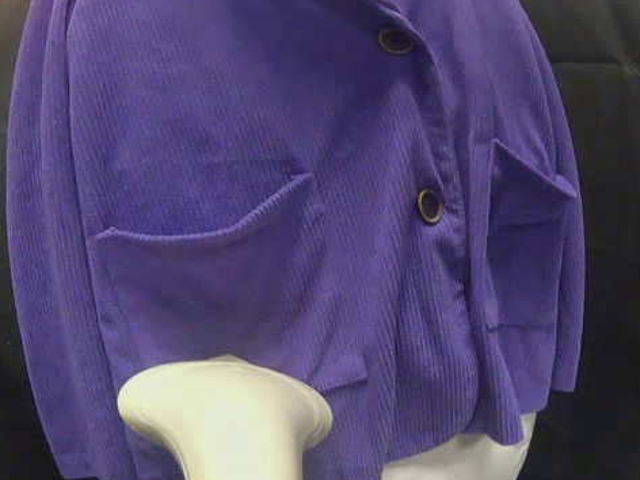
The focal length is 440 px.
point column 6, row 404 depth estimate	26.3 cm.
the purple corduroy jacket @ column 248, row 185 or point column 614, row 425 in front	The purple corduroy jacket @ column 248, row 185.
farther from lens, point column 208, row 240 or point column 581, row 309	Point column 581, row 309.
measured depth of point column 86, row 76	20.6 cm.
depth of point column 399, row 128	25.7 cm.
